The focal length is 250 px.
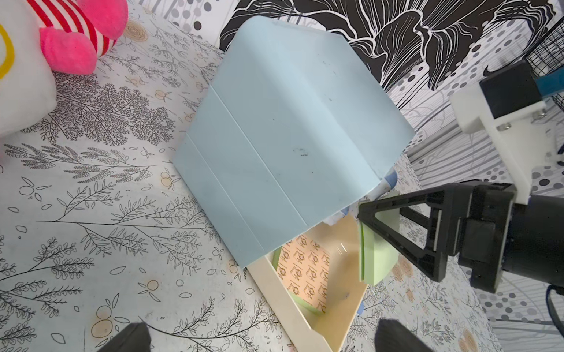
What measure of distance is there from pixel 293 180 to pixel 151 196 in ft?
0.484

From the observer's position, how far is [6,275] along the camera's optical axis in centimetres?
14.2

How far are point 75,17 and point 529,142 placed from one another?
369mm

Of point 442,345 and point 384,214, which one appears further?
point 442,345

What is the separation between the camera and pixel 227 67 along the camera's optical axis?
178 mm

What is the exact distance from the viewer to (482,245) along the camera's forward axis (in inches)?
7.04

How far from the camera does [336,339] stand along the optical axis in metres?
0.229

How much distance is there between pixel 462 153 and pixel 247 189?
31.23 inches

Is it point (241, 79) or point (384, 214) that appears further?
point (384, 214)

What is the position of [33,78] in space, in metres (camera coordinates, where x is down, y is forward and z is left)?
(-0.063, 0.159, 0.172)

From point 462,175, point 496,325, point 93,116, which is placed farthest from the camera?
point 462,175

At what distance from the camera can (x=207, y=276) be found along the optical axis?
0.746 feet

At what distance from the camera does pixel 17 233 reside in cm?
15.5

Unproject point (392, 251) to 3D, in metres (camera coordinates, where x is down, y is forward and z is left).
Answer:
(0.072, 0.260, -0.111)

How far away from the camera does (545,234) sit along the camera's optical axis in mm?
175

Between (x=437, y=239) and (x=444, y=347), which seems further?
(x=444, y=347)

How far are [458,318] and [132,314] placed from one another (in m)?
0.584

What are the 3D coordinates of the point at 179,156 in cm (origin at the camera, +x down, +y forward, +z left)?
(-1.8, 24.4, 10.5)

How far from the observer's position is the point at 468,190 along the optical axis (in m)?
0.178

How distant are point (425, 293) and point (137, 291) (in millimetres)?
488

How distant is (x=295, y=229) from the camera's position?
188 mm

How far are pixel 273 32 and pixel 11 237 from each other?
0.733ft

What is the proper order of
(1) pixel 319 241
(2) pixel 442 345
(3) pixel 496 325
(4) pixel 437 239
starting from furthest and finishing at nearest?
(3) pixel 496 325 > (2) pixel 442 345 > (1) pixel 319 241 > (4) pixel 437 239
